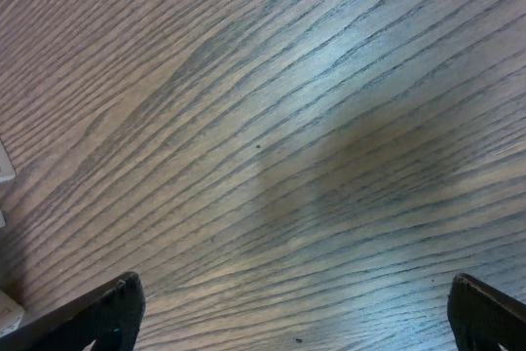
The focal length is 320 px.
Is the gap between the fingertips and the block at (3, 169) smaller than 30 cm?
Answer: yep
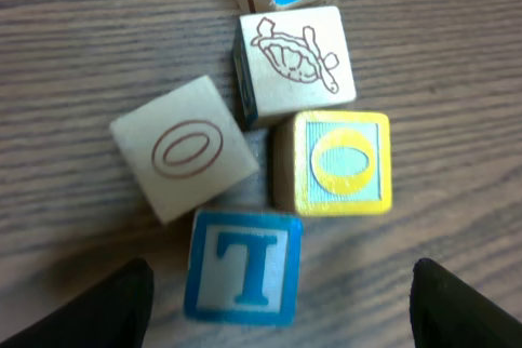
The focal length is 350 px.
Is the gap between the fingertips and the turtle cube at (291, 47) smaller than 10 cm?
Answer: yep
